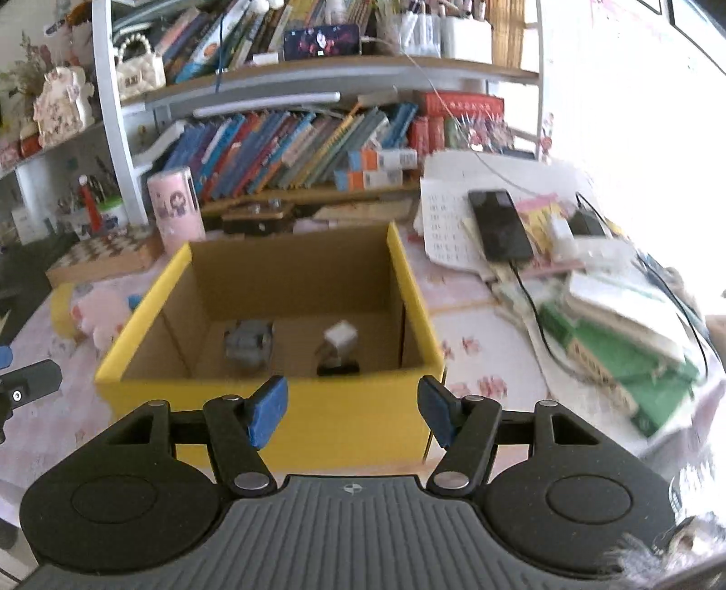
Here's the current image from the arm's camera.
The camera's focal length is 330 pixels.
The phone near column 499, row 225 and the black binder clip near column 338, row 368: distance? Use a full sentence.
A string stretched from the phone near column 499, row 225 to the black binder clip near column 338, row 368 would measure 34.3 cm.
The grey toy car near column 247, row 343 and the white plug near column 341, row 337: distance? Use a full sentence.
A string stretched from the grey toy car near column 247, row 343 to the white plug near column 341, row 337 would measure 9.6 cm.
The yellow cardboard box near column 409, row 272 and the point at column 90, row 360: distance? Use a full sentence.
A string stretched from the yellow cardboard box near column 409, row 272 to the point at column 90, row 360 would measure 43.2 cm.
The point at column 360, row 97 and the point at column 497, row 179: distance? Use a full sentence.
A string stretched from the point at column 360, row 97 to the point at column 497, row 179 would measure 38.4 cm.
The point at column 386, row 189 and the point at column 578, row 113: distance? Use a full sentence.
A string stretched from the point at column 386, row 189 to the point at column 578, row 113 would measure 84.3 cm.
